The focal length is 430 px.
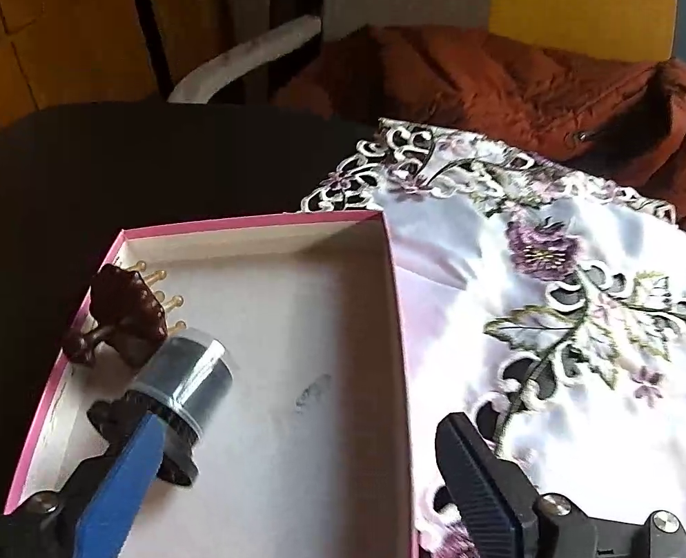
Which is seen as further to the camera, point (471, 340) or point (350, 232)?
point (350, 232)

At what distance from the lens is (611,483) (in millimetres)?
172

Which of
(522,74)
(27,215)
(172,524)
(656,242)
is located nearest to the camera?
(172,524)

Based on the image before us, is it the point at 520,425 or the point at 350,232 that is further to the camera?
the point at 350,232

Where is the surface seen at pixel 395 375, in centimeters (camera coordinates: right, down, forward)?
(2.6, 4.6, 20.0)

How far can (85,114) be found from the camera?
53.1 centimetres

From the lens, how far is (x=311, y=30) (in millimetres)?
832

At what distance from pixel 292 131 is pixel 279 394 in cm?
29.0

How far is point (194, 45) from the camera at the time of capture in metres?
1.114

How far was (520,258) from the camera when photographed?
28.6 cm

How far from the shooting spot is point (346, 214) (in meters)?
0.267

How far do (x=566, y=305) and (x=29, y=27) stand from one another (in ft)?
3.510

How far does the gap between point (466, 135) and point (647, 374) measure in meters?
0.253

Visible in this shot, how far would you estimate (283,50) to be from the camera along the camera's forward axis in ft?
2.509

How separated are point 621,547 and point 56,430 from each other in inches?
9.87

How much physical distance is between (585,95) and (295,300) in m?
0.544

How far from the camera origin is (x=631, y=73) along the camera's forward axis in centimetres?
50.2

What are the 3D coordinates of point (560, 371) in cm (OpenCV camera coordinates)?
(12.7, 5.1, 21.9)

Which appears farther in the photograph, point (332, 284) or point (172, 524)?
point (332, 284)

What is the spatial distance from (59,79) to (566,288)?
41.65 inches

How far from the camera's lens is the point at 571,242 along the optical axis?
0.290 m

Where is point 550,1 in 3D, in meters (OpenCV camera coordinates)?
(0.407, -0.524, 0.608)

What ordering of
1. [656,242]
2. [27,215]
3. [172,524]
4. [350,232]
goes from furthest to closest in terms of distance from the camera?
[27,215] → [656,242] → [350,232] → [172,524]
